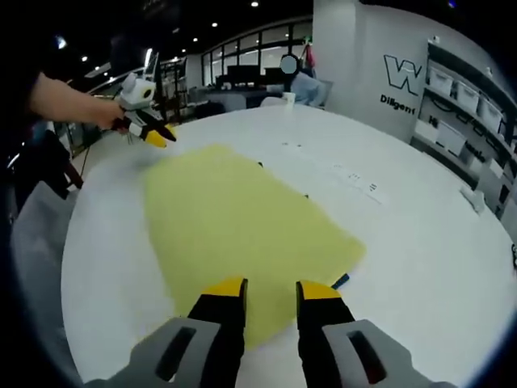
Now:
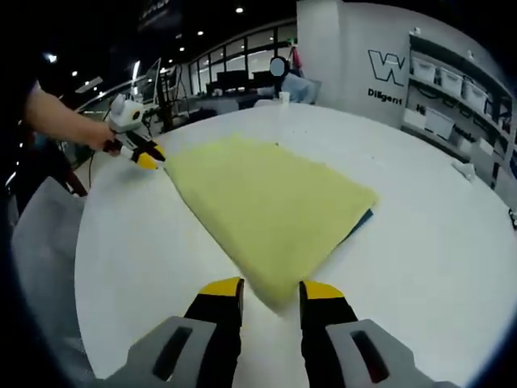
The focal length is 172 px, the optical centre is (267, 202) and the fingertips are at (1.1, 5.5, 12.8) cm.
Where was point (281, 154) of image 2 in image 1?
[266, 181]
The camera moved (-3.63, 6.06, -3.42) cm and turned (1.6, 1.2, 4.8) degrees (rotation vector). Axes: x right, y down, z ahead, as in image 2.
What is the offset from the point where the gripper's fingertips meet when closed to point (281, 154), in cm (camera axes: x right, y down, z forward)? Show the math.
Match in image 1: (266, 181)
Lens distortion: small
Without the rotation = (266, 181) rotated by (-1.6, -1.2, -4.8) degrees = (261, 186)
Disparity in y = 186 − 154 = 32 px
Pixels from centre = 186 − 202 = -16 px
Depth = (focal length × move down − pixels from centre × move ahead) / disparity = (172 × 6.06 − (-16) × (-3.42)) / 32 = (1042.32 − 54.72) / 32 = 987.6 / 32 = 30.9 cm
Right of the camera ≈ 2.6 cm
Down from the camera ≈ -8.9 cm
From the fingertips = (right, down, depth) − fingertips = (2.6, -8.9, 30.9) − (1.1, 5.5, 12.8) = (1.5, -14.4, 18.1) cm
Between the fingers? no
